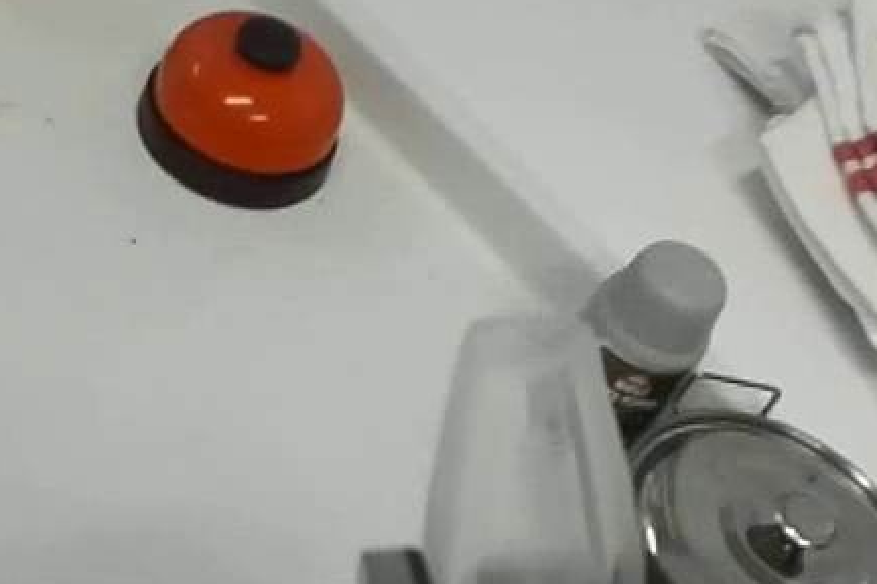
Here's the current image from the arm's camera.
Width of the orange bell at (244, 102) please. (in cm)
6.5
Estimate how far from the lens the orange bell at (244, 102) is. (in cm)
47.9
